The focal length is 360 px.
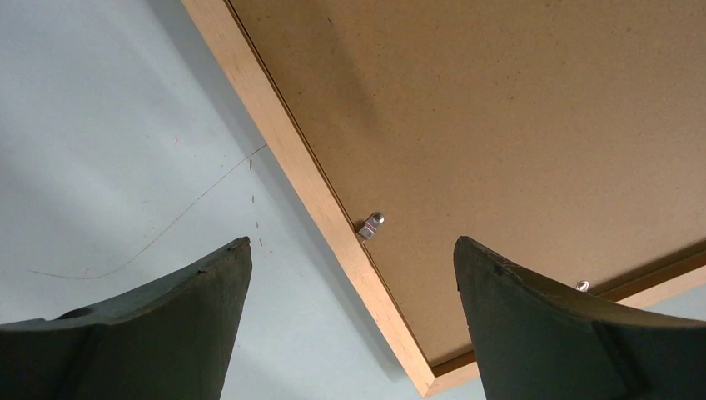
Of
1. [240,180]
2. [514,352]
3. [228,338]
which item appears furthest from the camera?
[240,180]

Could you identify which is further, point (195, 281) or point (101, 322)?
point (195, 281)

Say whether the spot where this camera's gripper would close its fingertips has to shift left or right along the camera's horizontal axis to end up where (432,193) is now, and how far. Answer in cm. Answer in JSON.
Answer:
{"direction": "right", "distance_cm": 4.3}

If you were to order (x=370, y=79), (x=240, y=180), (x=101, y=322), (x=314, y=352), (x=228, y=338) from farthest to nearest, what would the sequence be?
(x=314, y=352), (x=240, y=180), (x=370, y=79), (x=228, y=338), (x=101, y=322)

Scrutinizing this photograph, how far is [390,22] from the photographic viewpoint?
159mm

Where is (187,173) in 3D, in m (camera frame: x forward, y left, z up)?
(0.185, 0.087, 0.014)

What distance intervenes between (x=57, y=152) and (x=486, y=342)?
0.209 meters

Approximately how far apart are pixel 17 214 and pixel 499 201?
0.256 metres

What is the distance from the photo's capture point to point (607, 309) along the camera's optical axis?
0.073 m

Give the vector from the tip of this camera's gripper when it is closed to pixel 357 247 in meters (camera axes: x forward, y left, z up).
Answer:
(0.040, -0.003, -0.006)

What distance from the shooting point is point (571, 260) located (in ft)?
0.719

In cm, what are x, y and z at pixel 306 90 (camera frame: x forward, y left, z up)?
(16.6, 2.3, 5.1)

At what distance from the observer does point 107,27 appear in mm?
155

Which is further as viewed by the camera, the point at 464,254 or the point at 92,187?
the point at 92,187

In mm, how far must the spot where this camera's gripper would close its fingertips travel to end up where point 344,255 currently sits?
42

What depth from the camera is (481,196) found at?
196 mm

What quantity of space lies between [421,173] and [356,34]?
7.5cm

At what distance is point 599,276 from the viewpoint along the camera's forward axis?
0.226 m

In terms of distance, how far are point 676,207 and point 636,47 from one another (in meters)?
0.103

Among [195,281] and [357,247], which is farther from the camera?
[357,247]

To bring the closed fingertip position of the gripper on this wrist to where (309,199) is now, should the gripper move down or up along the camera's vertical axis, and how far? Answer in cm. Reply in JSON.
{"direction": "up", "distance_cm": 1.9}

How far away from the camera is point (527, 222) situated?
0.205m

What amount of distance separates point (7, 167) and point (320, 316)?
183mm

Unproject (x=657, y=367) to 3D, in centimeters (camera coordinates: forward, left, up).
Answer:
(5.1, -4.4, -2.4)

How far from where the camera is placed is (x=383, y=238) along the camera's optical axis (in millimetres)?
200

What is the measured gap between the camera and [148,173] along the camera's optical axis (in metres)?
0.183

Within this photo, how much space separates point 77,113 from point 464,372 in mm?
266
